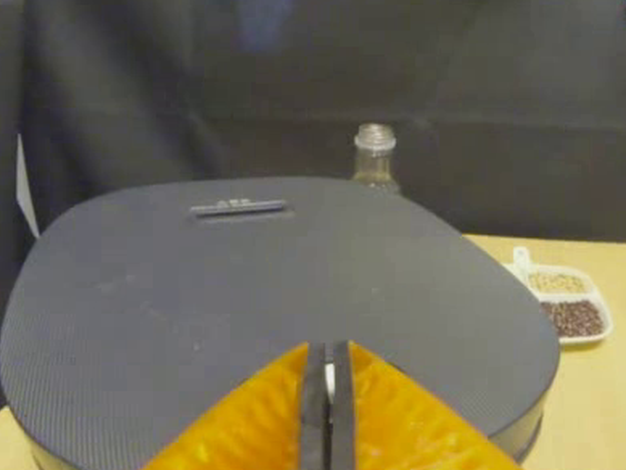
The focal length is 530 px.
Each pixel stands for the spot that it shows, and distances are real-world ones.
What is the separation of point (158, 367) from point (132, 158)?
59.5cm

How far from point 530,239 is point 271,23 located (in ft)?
1.569

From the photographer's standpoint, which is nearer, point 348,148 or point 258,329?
point 258,329

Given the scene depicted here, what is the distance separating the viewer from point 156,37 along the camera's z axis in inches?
23.77

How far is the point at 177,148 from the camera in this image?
0.680 metres

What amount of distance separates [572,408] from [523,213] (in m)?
0.356

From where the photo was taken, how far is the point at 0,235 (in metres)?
0.718

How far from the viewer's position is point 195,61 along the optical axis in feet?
2.015

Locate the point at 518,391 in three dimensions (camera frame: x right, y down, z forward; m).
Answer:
(0.067, 0.064, 0.158)

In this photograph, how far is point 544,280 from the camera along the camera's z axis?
1.810 ft

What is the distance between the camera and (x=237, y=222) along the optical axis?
24.7cm

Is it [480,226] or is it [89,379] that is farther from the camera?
[480,226]

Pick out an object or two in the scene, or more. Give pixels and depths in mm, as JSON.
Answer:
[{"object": "rice cooker", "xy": [269, 314], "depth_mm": 191}]

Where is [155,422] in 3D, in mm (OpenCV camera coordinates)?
(-47, 67, 143)

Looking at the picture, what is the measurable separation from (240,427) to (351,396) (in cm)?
3.0

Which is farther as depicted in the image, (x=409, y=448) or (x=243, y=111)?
(x=243, y=111)

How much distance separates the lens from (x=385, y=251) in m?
0.229

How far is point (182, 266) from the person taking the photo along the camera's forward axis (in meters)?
0.214
